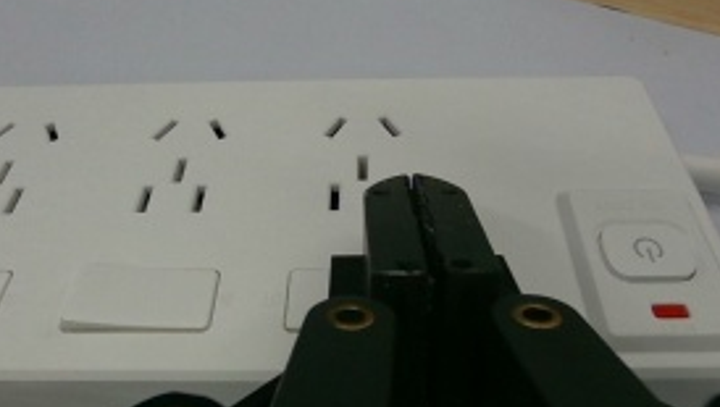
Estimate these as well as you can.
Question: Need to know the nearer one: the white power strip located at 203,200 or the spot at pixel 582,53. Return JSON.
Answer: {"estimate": "white power strip located at 203,200"}

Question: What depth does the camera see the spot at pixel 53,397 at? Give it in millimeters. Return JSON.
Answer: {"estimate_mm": 111}

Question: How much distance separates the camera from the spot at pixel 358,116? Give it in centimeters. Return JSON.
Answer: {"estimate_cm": 14.7}

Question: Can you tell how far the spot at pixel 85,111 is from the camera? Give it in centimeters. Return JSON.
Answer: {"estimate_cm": 15.2}

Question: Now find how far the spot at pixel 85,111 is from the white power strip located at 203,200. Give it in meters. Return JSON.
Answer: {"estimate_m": 0.050}

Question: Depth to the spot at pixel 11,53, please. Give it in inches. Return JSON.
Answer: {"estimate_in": 8.4}

